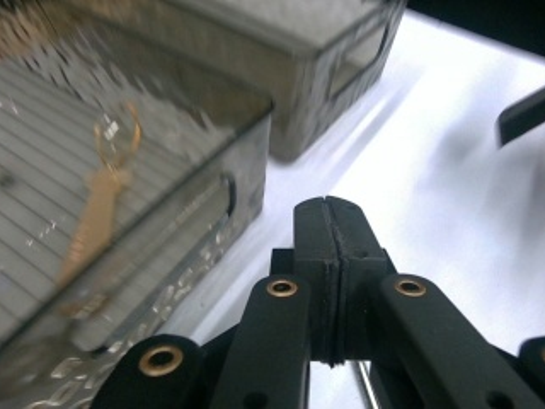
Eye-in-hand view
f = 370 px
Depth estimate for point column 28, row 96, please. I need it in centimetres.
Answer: Point column 28, row 96 sits about 26.4 centimetres away.
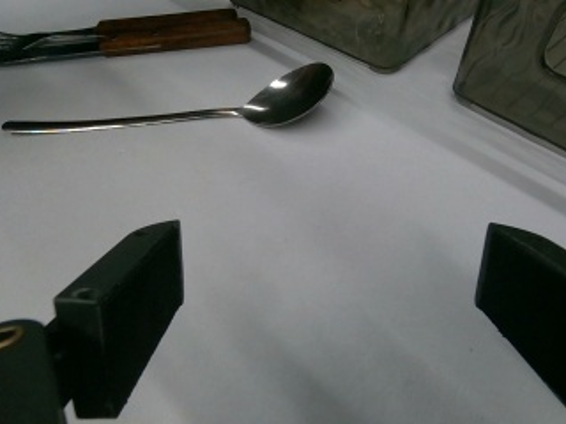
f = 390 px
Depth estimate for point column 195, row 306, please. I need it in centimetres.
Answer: Point column 195, row 306 sits about 14.2 centimetres away.
